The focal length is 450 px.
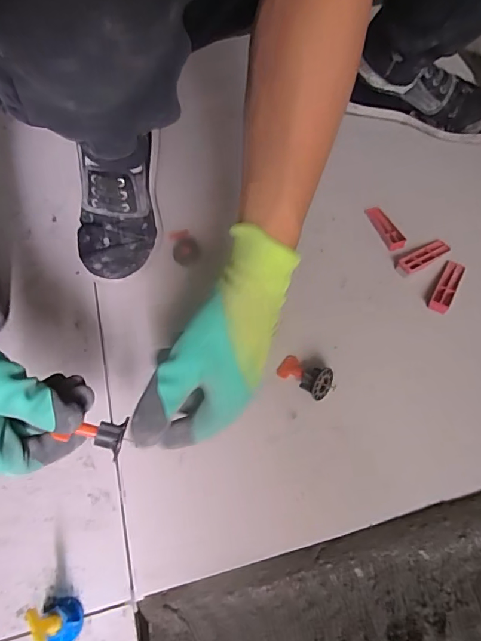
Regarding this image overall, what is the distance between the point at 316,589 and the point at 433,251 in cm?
37.4

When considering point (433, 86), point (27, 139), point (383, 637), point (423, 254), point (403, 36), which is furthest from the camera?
point (27, 139)

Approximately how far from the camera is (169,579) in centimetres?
38.1

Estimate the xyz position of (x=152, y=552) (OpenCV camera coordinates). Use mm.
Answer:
(-76, 201, 392)

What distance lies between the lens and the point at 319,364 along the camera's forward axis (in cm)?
46.6

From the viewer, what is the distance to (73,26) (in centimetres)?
15.9

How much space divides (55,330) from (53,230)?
15.6 centimetres

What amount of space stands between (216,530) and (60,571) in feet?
0.451

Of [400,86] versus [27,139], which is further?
[27,139]

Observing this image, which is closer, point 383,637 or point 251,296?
point 251,296

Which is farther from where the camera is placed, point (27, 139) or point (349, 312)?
point (27, 139)

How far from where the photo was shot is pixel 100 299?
528mm

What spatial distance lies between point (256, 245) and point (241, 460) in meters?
0.225

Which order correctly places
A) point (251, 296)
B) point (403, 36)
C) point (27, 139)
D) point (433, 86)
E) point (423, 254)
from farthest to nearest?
point (27, 139), point (433, 86), point (423, 254), point (403, 36), point (251, 296)

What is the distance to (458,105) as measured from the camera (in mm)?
582

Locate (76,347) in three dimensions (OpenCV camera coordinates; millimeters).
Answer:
(-183, 30, 500)

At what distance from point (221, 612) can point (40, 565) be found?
16.2 cm

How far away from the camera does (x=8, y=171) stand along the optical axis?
65.4 cm

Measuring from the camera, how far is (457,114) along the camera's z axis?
58.5cm

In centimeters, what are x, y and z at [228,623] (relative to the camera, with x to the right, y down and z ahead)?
(-1.0, 24.6, 37.0)

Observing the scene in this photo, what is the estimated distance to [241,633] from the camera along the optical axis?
1.206 feet

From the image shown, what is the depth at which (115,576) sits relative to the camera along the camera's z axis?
15.19 inches

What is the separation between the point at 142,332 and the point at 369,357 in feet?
0.817
